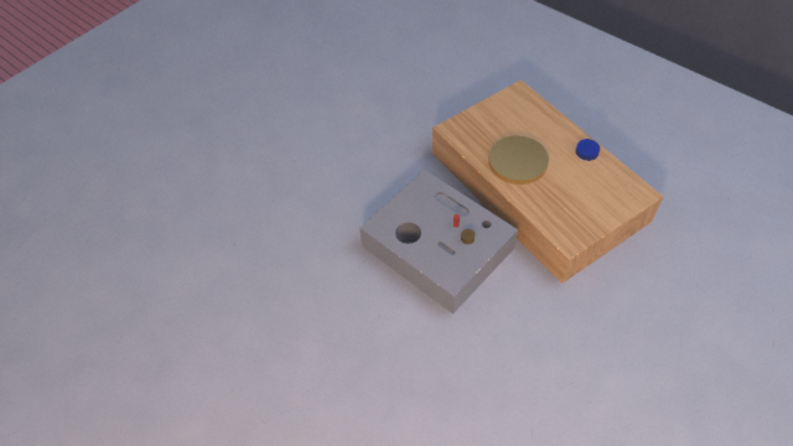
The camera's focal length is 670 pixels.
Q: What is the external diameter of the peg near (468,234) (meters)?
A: 0.013
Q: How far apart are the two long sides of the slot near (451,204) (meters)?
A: 0.011
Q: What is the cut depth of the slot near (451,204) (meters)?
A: 0.003
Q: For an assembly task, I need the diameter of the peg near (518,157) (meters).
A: 0.055
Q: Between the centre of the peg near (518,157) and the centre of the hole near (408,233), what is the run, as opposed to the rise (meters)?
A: 0.127
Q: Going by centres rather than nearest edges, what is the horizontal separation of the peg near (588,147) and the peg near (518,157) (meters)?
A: 0.067
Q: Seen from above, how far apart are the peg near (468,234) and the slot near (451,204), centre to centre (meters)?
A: 0.040
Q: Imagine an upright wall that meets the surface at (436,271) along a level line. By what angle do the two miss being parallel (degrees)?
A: 90
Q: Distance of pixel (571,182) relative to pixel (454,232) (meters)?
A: 0.119
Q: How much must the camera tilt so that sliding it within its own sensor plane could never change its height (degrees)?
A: 36
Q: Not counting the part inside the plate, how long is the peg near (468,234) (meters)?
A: 0.006
